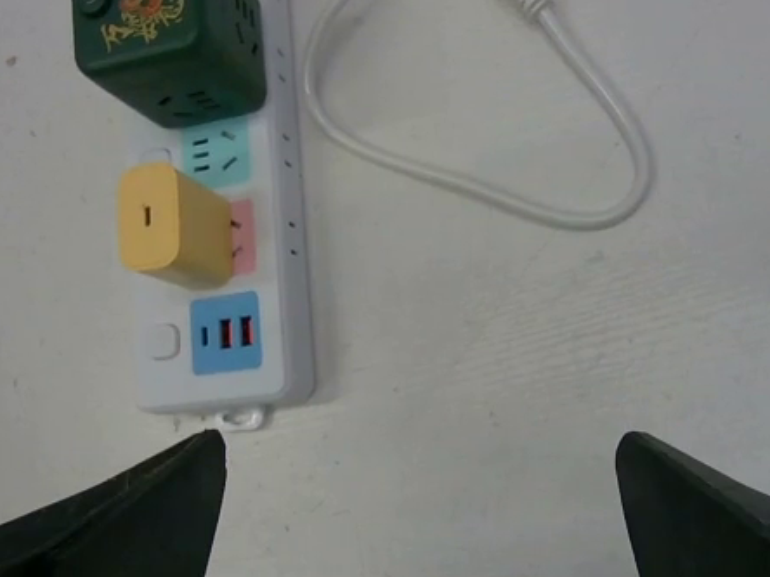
If this picture were projected onto a screen, which side would the yellow plug be on for the audience in front: right or left?
left
If the arm reached for the image centre instead of the white power strip, which way would it be off from the white power strip, right or left?
right
